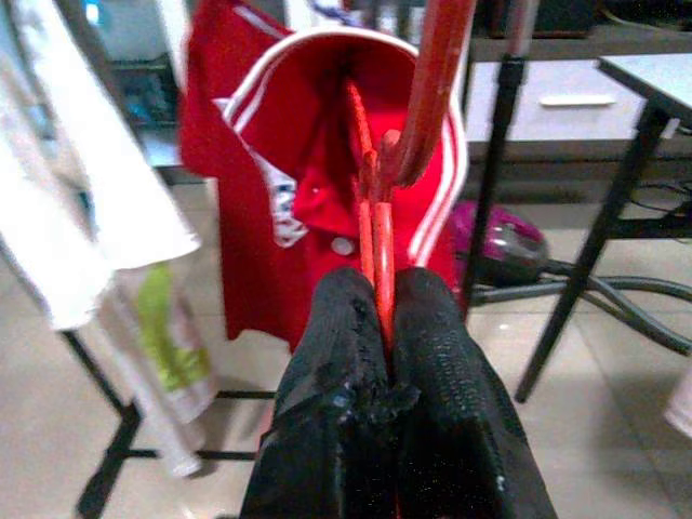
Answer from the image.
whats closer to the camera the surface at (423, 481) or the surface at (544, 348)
the surface at (423, 481)
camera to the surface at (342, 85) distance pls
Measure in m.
around 0.147m
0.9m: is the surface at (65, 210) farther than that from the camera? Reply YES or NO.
NO
